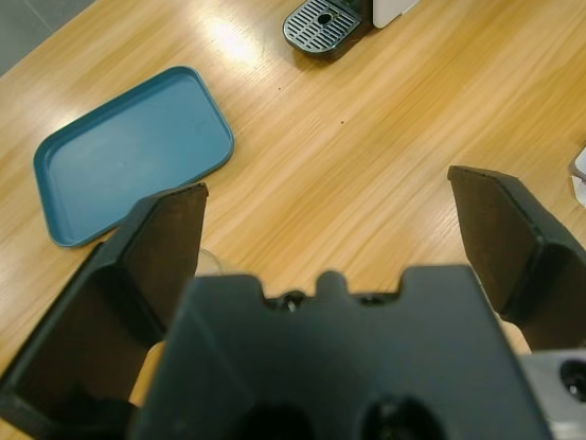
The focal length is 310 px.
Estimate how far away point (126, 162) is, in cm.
39.3
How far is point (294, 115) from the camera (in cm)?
38.7
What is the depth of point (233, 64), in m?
0.424
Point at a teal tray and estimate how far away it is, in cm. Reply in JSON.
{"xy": [131, 152], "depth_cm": 39.7}
